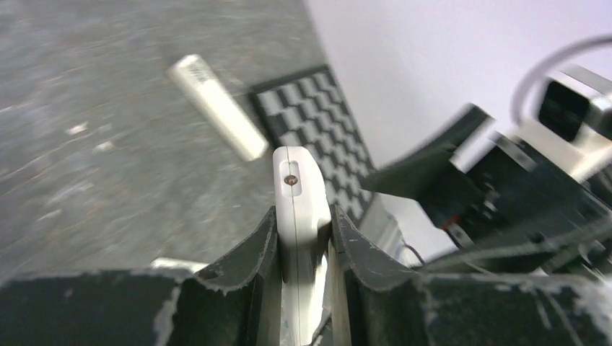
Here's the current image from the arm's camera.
The spot at pixel <168, 185> to the spot at pixel <267, 326>, how far? Give it in cm. No need to be exact.
It's about 28 cm.
Which is at less depth: the spot at pixel <283, 17> or the spot at pixel <494, 216>?
Closer: the spot at pixel <494, 216>
The spot at pixel <168, 185> vs the spot at pixel <366, 18>: is the first one nearer the camera? Answer yes or no.
Yes.
I want to know how far the spot at pixel <267, 326> is from the camera. Give it in cm. No need to be exact.
The camera is 9 cm from the spot at pixel <267, 326>.
